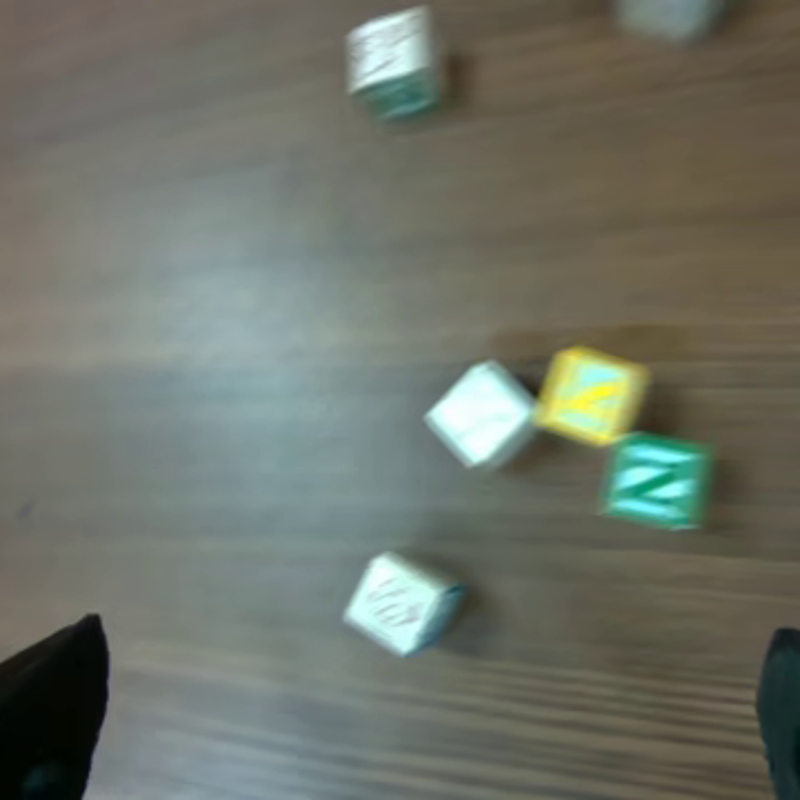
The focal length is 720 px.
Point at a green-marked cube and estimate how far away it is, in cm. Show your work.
Pixel: (658, 467)
Opposite edges: (649, 522), (667, 439)
Size in pixels = √((667 - 649)² + (522 - 439)²) = 85 px
Real size ≈ 3.0 cm
Distance = focal length × real size / size in pixels = 720 × 3.0 / 85 = 25.4 cm
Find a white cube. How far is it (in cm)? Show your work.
Pixel: (407, 596)
Opposite edges: (361, 585), (443, 625)
Size in pixels = √((443 - 361)² + (625 - 585)²) = 91 px
Real size ≈ 3.6 cm
Distance = focal length × real size / size in pixels = 720 × 3.6 / 91 = 28.5 cm
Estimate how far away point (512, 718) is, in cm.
28.9
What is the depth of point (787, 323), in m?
0.276
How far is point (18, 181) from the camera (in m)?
0.423
